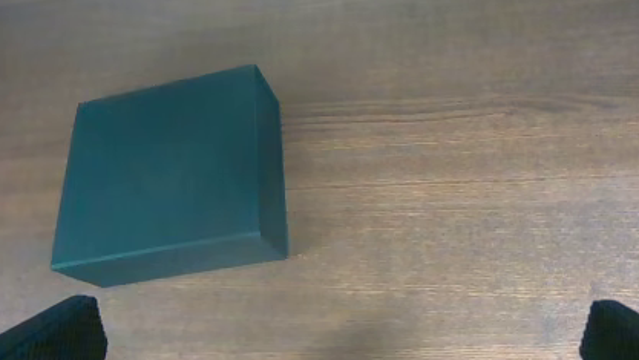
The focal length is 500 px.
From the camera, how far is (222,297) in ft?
1.663

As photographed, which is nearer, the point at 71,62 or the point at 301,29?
the point at 301,29

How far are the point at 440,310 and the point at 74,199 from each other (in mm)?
361

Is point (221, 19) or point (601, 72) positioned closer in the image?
point (601, 72)

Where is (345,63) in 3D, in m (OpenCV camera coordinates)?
(0.031, -0.138, 0.579)

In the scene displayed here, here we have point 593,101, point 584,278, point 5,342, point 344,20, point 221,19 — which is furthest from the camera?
point 221,19

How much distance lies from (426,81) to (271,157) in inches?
7.51

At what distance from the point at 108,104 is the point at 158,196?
0.443ft

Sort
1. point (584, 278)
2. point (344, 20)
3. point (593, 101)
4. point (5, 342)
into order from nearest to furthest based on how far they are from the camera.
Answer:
point (5, 342) < point (584, 278) < point (593, 101) < point (344, 20)

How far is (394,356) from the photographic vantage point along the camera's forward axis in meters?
0.445

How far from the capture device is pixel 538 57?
518 mm

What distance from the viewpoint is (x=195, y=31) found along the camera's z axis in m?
0.662

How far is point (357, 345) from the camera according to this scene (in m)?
0.457

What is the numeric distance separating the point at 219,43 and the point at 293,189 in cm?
24.0

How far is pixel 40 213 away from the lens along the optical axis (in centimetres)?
60.2

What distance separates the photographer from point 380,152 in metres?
0.523

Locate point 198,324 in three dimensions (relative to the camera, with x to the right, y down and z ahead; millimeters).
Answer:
(-118, 140, 503)

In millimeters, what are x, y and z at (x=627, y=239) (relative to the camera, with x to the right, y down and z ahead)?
(272, 53, 430)

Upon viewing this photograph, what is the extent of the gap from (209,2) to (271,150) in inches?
11.59

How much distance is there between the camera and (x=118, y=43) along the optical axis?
0.687 meters

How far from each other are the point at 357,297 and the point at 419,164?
146mm

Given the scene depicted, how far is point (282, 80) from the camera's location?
1.943 feet
